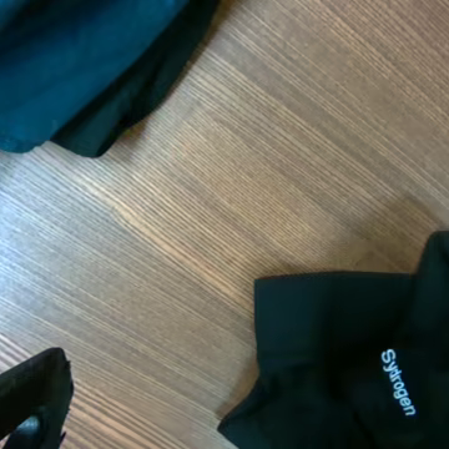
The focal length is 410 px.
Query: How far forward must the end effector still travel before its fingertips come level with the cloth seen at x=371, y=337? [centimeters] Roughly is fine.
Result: 16 cm
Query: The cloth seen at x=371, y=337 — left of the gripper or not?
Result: no
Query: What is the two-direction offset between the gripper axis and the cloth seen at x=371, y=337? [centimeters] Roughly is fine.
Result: right 7 cm / down 13 cm
